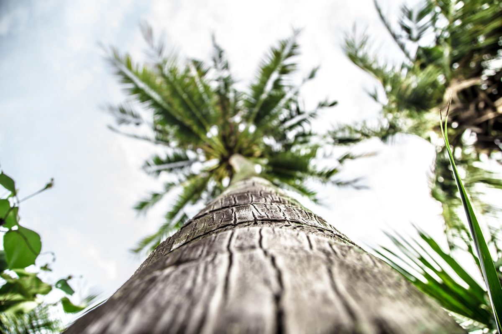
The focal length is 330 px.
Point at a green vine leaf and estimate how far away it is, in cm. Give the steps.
Location: (21, 247)
Edges: (14, 268), (27, 228)
Size in pixels = √((27 - 14)² + (268 - 228)²) = 42 px
Physical size ≈ 7.0 cm
Distance = focal length · physical size / size in pixels = 330 · 7.0 / 42 = 55.0 cm
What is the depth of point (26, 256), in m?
0.556
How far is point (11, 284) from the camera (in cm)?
70.4
